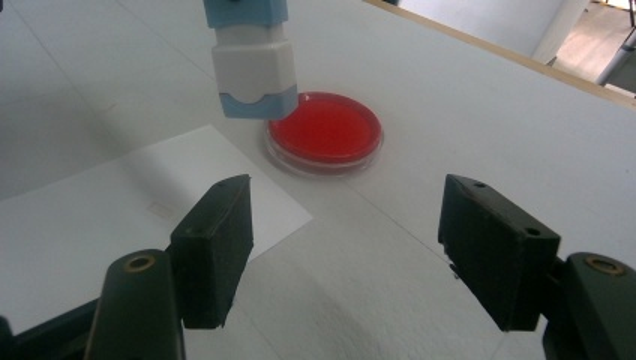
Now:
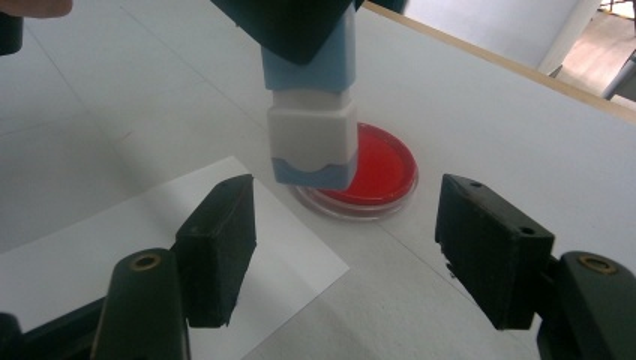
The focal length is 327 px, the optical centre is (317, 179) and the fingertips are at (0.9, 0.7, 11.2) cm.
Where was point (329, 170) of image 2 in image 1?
[267, 100]
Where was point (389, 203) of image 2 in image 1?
[353, 161]
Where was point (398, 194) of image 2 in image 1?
[362, 153]
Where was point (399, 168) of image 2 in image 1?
[365, 130]
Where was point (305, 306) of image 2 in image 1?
[270, 248]
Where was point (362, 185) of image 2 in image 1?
[327, 144]
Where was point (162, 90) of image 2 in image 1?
[147, 68]
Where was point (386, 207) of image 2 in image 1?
[350, 165]
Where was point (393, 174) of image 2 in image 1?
[359, 135]
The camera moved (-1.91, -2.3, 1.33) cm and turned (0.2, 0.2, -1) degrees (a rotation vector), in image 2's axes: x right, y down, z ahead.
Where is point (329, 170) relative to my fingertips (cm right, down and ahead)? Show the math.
Same point in image 1: (267, 100)
Lens distortion: small
With the camera's turn undone = (267, 100) rotated by (-0.2, -0.2, 1) degrees = (267, 100)
Parallax in y = 100 - 170 = -70 px
Pixels from centre = 100 - 179 = -79 px
Depth = (focal length * move down - pixels from centre * move ahead) / parallax = (327 * (-2.3) - (-79) * 1.33) / (-70) = (-752.1 - (-105.07)) / (-70) = -647.03 / (-70) = 9.2 cm
Right of the camera = (x - centre x) * depth / focal length = (329 - 317) * 9.2 / 327 = 0.3 cm
Down from the camera = (y - centre y) * depth / focal length = (170 - 179) * 9.2 / 327 = -0.3 cm
From the fingertips = (right, down, depth) - fingertips = (0.3, -0.3, 9.2) - (0.9, 0.7, 11.2) = (-0.6, -1.0, -2.0) cm
Would closing now pinch that exact spot? maybe
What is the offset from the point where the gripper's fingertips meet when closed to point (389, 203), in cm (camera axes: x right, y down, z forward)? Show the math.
Same point in image 1: (353, 161)
Lens distortion: small
With the camera's turn undone = (353, 161) rotated by (-0.2, -0.2, 1) degrees = (352, 163)
Parallax in y = 163 - 203 = -40 px
Pixels from centre = 163 - 179 = -16 px
Depth = (focal length * move down - pixels from centre * move ahead) / parallax = (327 * (-2.3) - (-16) * 1.33) / (-40) = (-752.1 - (-21.28)) / (-40) = -730.82 / (-40) = 18.3 cm
Right of the camera = (x - centre x) * depth / focal length = (389 - 317) * 18.3 / 327 = 4.0 cm
Down from the camera = (y - centre y) * depth / focal length = (203 - 179) * 18.3 / 327 = 1.3 cm
From the fingertips = (right, down, depth) - fingertips = (4.0, 1.3, 18.3) - (0.9, 0.7, 11.2) = (3.1, 0.6, 7.1) cm
Would closing now pinch that exact spot? no
